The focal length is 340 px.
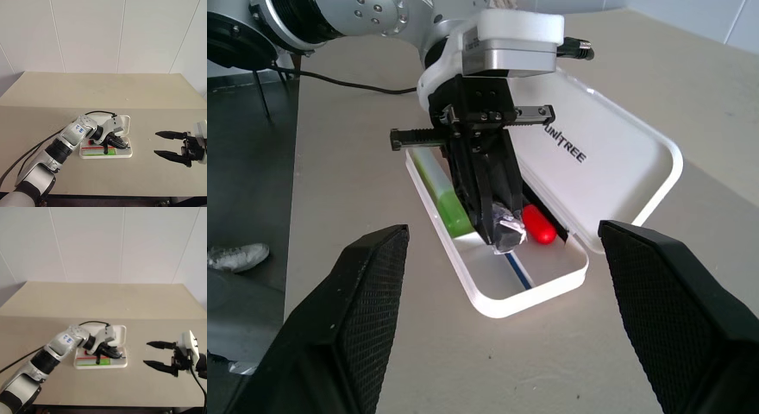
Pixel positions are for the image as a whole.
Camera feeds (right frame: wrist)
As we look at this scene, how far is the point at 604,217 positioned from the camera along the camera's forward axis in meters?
0.239

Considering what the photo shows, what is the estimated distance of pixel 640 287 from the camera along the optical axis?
0.261 ft

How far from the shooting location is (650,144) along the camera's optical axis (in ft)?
0.688

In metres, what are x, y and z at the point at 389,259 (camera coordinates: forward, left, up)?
(0.086, 0.022, -0.013)

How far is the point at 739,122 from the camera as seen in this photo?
1.392 feet

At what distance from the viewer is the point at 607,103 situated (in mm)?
235

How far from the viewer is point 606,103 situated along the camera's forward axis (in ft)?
0.773

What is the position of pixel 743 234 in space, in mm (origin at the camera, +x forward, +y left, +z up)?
(280, -221, -23)

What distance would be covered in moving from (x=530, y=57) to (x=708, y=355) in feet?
0.469

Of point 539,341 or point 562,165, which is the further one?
point 562,165

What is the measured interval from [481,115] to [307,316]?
0.521 feet

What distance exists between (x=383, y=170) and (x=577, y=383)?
0.252m

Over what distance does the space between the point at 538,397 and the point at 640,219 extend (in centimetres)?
12.4

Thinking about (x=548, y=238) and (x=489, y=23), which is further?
(x=548, y=238)

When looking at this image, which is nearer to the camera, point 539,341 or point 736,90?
point 539,341

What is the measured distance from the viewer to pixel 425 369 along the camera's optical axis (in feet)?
0.661

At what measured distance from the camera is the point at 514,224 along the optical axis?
0.220 m

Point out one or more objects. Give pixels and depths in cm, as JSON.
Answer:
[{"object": "pencil case", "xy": [598, 163], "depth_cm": 24.3}, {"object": "green marker", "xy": [445, 200], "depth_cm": 27.2}, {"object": "red marker", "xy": [538, 226], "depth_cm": 26.4}]
